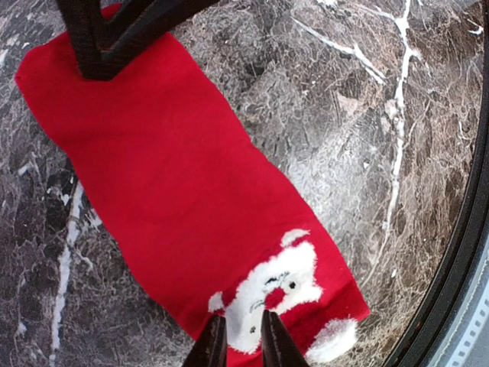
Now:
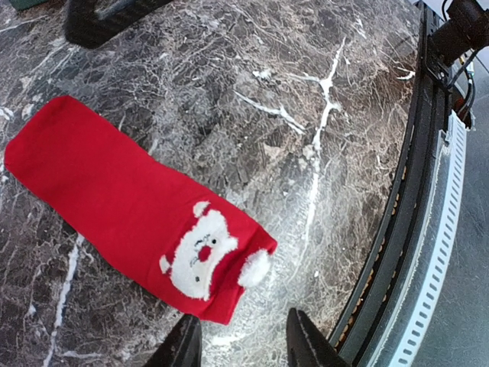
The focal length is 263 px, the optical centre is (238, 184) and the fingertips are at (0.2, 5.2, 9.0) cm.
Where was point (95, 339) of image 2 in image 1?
[104, 365]
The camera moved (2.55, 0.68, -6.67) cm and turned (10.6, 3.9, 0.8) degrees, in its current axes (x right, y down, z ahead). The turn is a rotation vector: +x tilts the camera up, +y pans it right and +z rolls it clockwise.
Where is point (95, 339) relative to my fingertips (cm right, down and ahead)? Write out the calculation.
Match in image 1: (104, 365)
Lens distortion: too large to triangulate
Estimated depth ~ 15.1 cm
Right of the camera ~ -10.6 cm
Down from the camera ~ 11.4 cm
From the fingertips = (right, down, depth) - fingertips = (-10.6, 11.4, 15.1) - (0.2, 5.2, 9.0) = (-10.8, 6.2, 6.1) cm
If I closed now, would that point be between the fingertips? no
